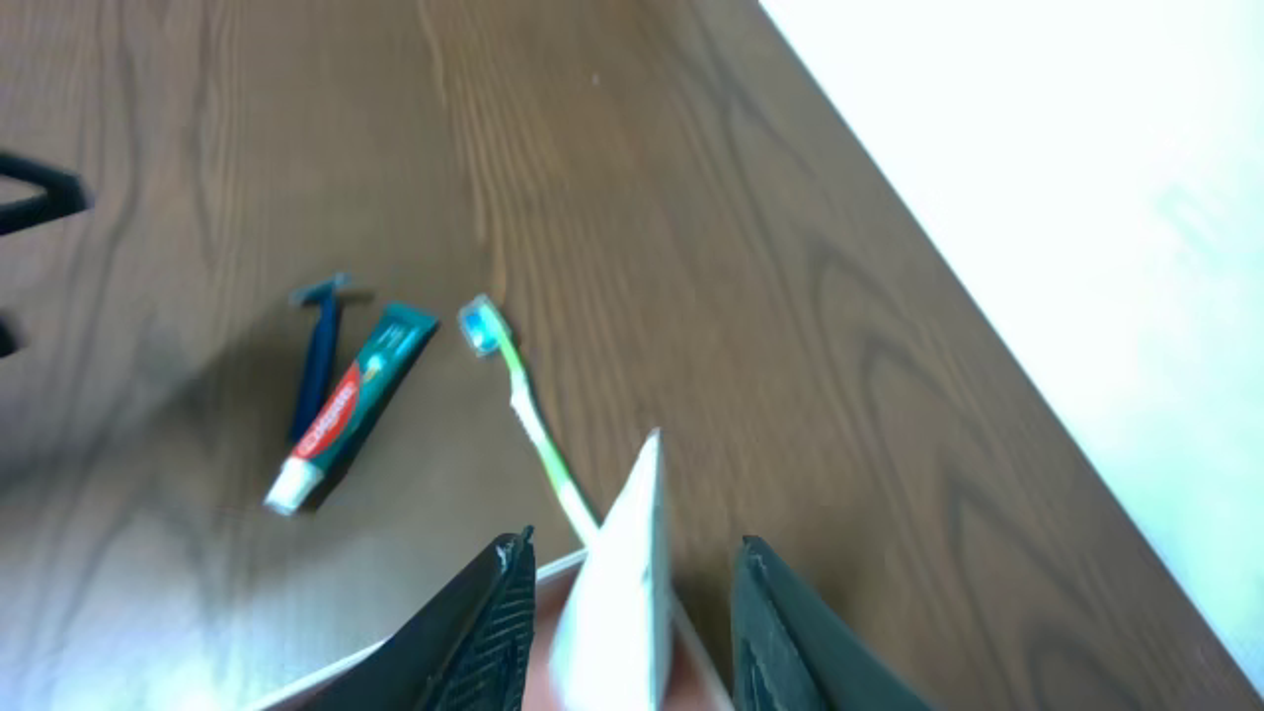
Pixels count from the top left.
Does the red-green toothpaste tube measure less than 2 in in width? Answer in JSON. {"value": true}
Could you work out how the red-green toothpaste tube at <340, 427> must move to reach the toothbrush at <484, 328>, in terms of the camera's left/right, up/down and forward/back? I need it in inches. Round it. Positive means left and down and forward. Answer in JSON. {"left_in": -3, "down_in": -2, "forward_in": 2}
